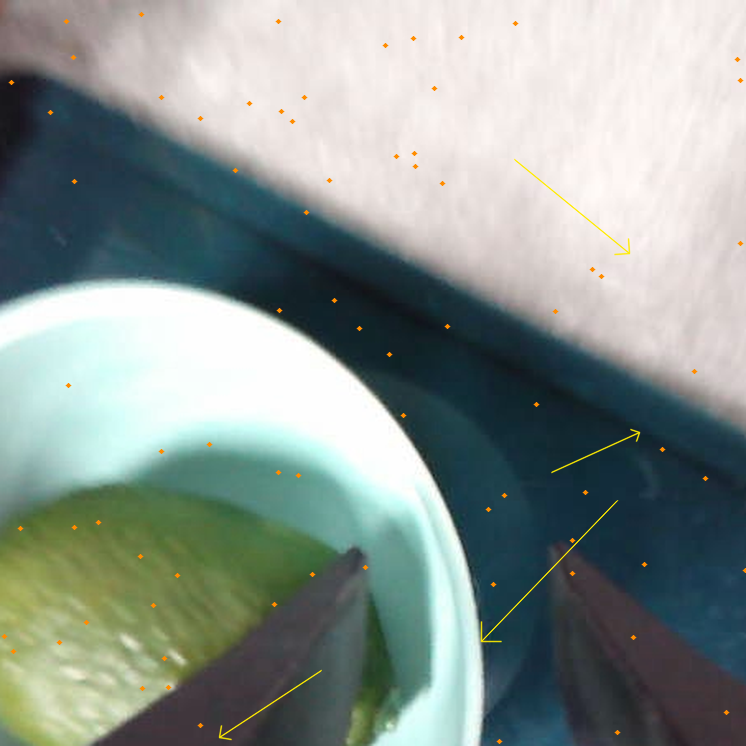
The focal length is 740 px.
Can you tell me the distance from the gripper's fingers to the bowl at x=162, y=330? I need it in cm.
6.6
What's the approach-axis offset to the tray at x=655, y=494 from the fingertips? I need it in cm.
3.8
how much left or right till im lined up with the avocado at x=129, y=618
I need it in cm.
left: 5.5
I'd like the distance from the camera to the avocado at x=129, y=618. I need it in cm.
12.4
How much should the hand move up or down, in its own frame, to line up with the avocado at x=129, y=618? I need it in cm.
down: 0.8
